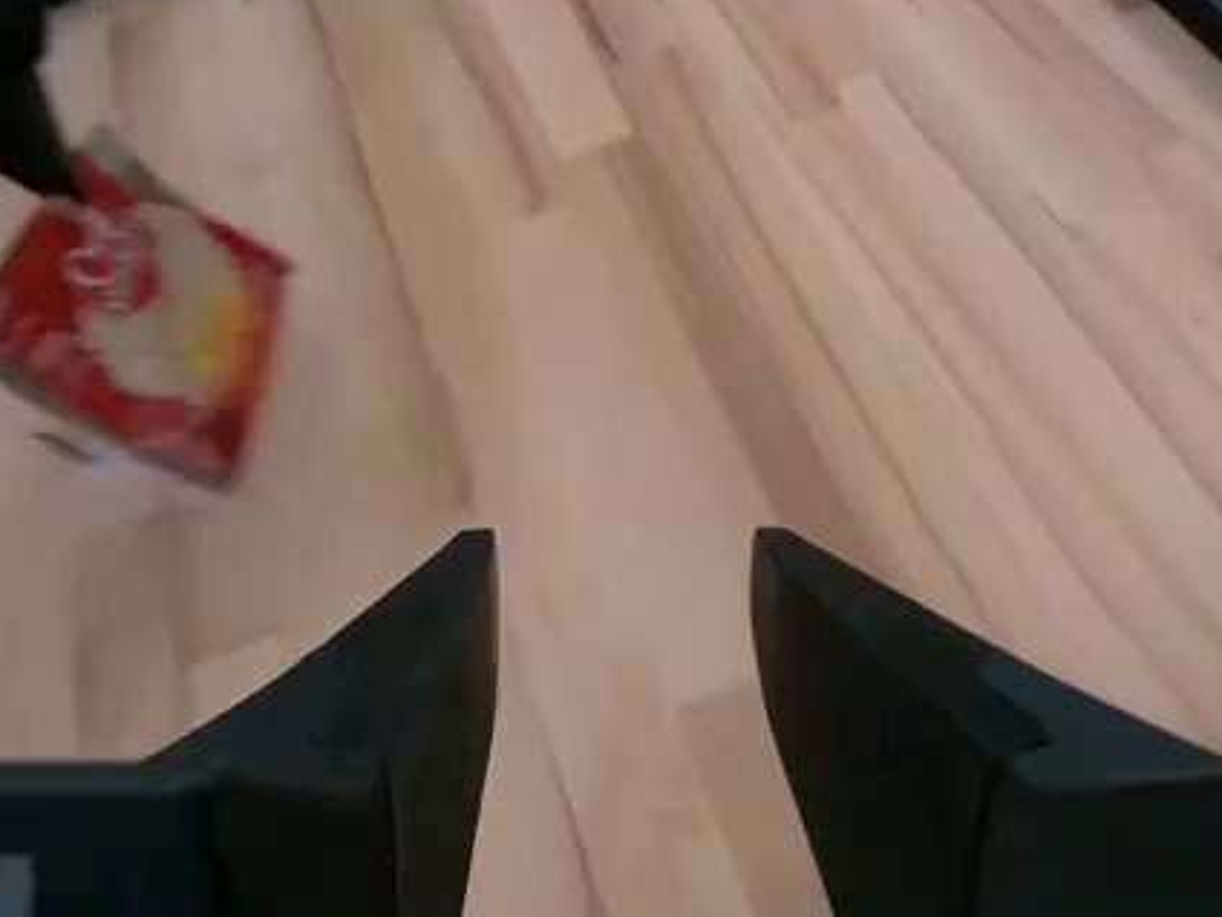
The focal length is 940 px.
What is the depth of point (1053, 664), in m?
0.32
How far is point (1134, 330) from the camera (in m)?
0.38
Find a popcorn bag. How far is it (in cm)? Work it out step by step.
Position in the image: (122, 321)
Edge pixels: (20, 234), (258, 402)
Size in the image = √((258 − 20)² + (402 − 234)²) = 291 px
True size ≈ 10.7 cm
Distance from the camera = focal length × true size ÷ size in the image = 940 × 10.7 ÷ 291 = 34.6 cm
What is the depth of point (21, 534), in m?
0.43
